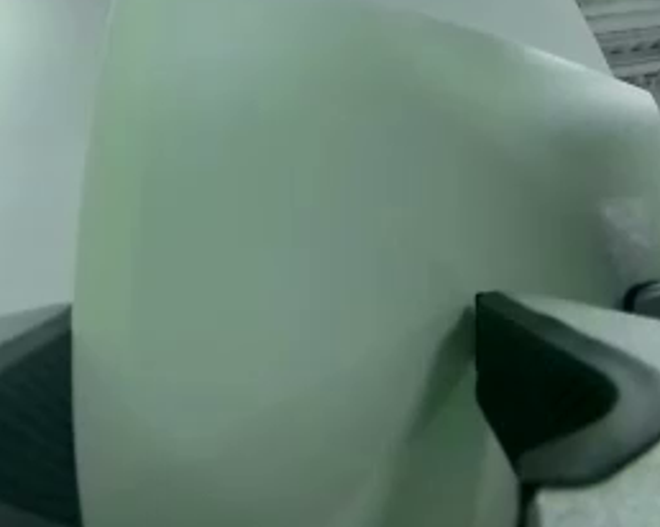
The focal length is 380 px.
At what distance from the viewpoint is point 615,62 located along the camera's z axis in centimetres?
301.4

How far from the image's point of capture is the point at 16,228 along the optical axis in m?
0.832

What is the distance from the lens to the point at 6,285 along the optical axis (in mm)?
818

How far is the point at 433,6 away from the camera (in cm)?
72.5

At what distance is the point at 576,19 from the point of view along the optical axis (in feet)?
2.178

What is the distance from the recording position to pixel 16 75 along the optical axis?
90.9 cm

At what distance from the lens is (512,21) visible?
0.692 m

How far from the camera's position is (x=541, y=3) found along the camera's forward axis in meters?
0.683

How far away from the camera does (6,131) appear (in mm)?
881
